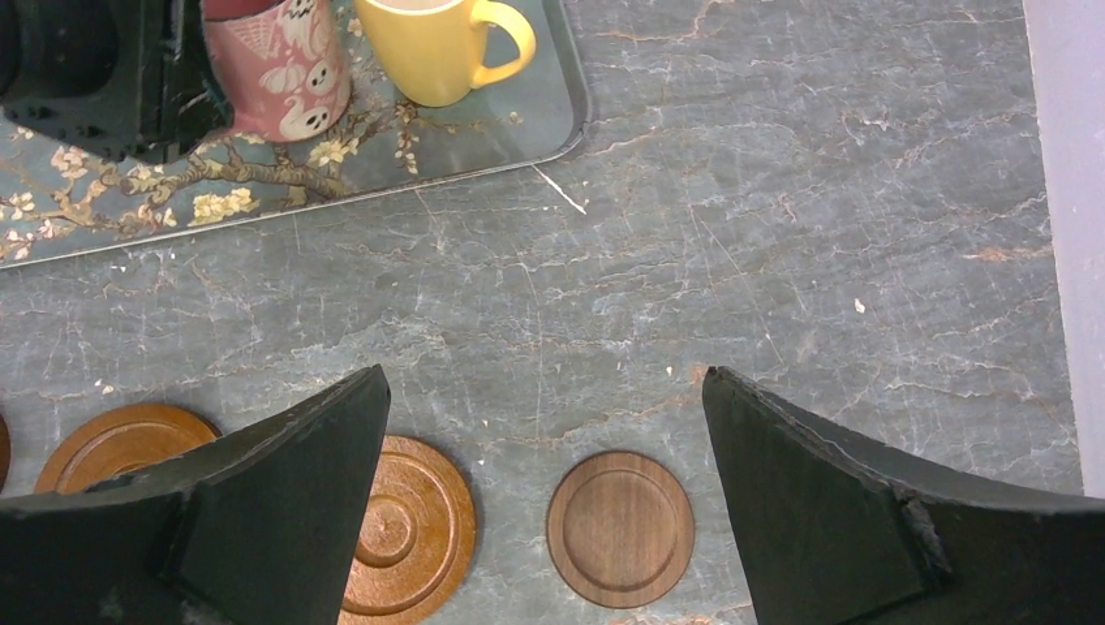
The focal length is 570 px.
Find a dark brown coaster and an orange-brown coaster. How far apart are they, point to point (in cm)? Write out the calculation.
Dark brown coaster: at (619, 526), depth ≈ 33.7 cm
Orange-brown coaster: at (143, 432), depth ≈ 33.0 cm
Gap across the image ≈ 28.7 cm
Depth gap = 33.7 - 33.0 = 0.7 cm
Total distance = sqrt(gap across the image^2 + depth gap^2) = sqrt(28.7^2 + 0.7^2) = 28.7 cm
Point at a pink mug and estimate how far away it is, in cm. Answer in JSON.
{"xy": [274, 44], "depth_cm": 28.8}
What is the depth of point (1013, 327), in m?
0.391
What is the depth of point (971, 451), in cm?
36.7
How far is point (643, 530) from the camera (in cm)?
33.7
